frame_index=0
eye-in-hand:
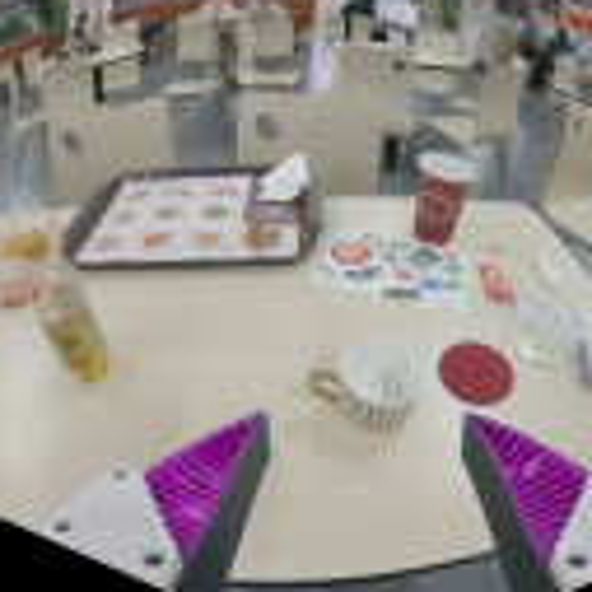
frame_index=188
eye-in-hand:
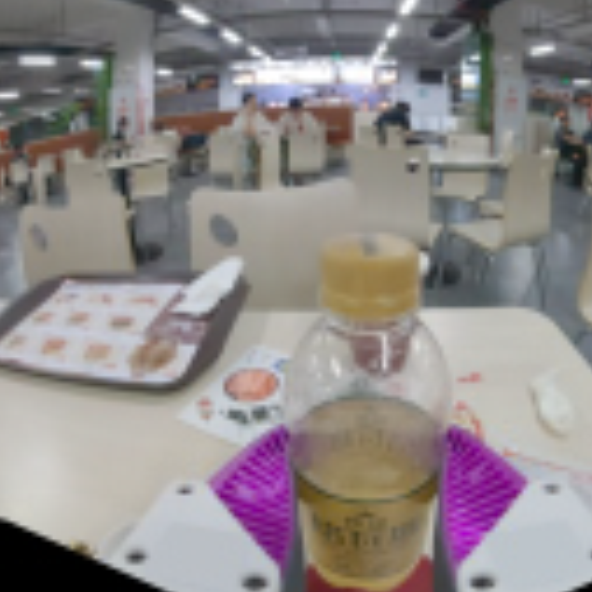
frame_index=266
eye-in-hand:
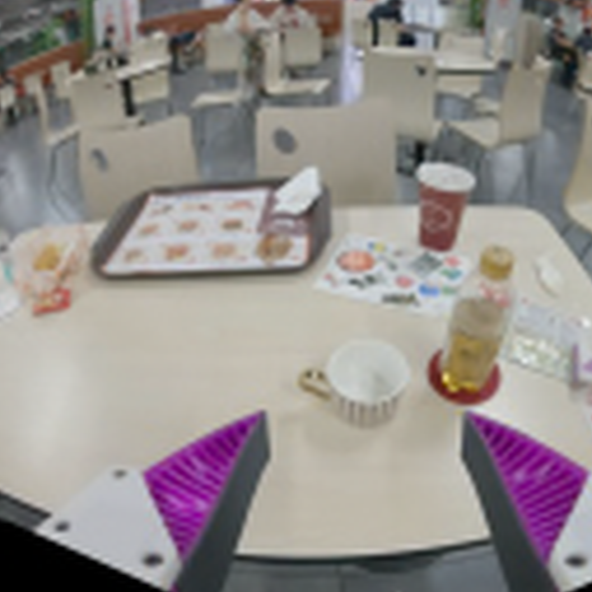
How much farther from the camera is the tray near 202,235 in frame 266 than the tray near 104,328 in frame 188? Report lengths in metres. 0.177
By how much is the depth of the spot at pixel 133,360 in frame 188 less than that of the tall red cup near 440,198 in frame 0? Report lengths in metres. 0.084
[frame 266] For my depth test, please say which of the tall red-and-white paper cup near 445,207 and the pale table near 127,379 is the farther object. tall red-and-white paper cup
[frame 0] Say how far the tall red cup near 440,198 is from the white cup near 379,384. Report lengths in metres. 0.294
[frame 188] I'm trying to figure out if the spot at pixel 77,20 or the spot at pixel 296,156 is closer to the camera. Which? spot at pixel 296,156
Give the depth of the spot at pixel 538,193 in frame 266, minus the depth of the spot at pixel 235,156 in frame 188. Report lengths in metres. -1.312
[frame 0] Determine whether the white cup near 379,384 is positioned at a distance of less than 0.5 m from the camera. yes
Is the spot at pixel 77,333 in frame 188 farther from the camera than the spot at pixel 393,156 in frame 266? no
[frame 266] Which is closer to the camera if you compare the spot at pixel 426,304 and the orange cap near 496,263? orange cap near 496,263
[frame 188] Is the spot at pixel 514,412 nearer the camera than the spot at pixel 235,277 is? yes
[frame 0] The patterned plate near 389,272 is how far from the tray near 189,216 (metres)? 0.338
